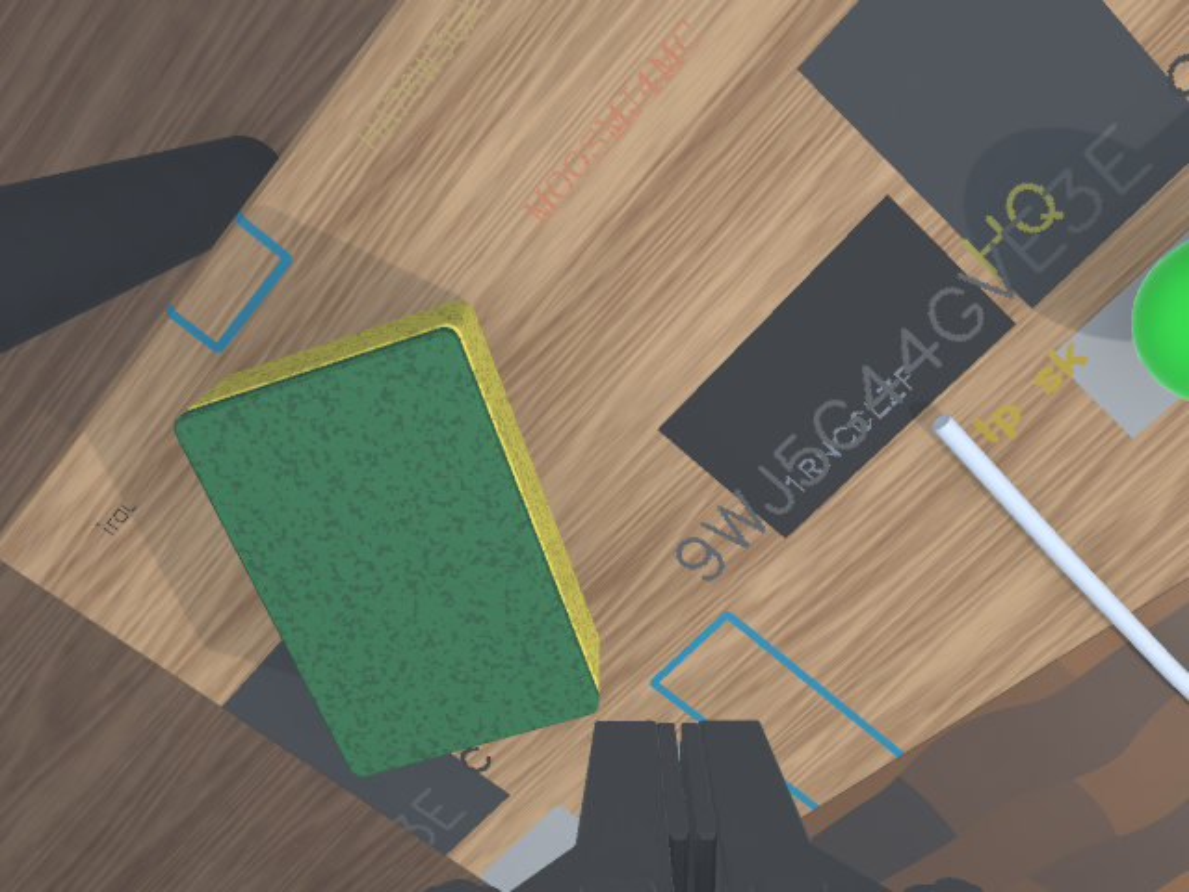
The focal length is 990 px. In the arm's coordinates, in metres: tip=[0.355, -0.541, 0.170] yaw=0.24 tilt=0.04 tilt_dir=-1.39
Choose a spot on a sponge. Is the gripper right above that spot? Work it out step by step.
Sponge: at (400, 539)
Going straight down, the gripper lands at: (633, 398)
Error right in the image: about -0.058 m
Error up in the image: about -0.025 m
Image right, in the arm's axes = (cos(yaw), sin(yaw)) = (cos(0.24), sin(0.24)) = (0.971, 0.238)
Image up, in the arm's axes = (-sin(yaw), cos(yaw)) = (-0.238, 0.971)
Move = error right * image right + error up * image up = -0.058 * (0.971, 0.238) + (-0.025) * (-0.238, 0.971) = (-0.050, -0.038) m
New position = tip + move = (0.355, -0.541) + (-0.050, -0.038) = (0.305, -0.579) m
Distance to move = sqrt((-0.050)^2 + (-0.038)^2) = 0.063 m
Lined up (within 0.02 m)? 0.063 >= 0.02, so no
